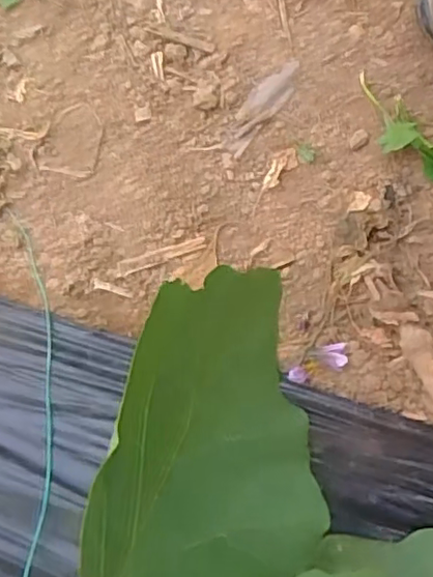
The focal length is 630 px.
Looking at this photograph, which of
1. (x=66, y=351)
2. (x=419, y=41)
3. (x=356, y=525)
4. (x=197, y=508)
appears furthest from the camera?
(x=419, y=41)

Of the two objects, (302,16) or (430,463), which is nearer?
(430,463)

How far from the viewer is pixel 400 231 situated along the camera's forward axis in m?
0.609

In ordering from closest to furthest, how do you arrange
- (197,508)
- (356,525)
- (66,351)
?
(197,508)
(356,525)
(66,351)

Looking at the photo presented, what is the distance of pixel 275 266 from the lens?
615 mm

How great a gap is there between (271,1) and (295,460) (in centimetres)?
47.1

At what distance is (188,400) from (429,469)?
232 millimetres

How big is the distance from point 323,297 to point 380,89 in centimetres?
22.9

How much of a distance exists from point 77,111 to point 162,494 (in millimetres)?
408

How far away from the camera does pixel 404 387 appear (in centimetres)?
58.1

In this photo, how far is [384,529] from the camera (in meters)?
0.521

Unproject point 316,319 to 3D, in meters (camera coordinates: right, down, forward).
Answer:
(0.097, 0.030, 0.602)

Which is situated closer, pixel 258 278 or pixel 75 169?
pixel 258 278

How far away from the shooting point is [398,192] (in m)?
0.616

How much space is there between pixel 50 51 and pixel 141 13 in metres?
0.106

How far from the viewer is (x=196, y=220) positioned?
0.629 meters

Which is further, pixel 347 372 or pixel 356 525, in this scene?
pixel 347 372

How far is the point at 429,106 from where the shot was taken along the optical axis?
2.060 feet

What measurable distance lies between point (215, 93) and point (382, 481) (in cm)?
40.0

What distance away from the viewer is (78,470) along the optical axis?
20.80 inches

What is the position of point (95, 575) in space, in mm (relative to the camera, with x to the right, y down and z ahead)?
(-61, 146, 343)

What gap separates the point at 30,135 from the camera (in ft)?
2.142

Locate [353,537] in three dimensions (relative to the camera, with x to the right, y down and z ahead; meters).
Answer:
(0.111, 0.199, 0.514)
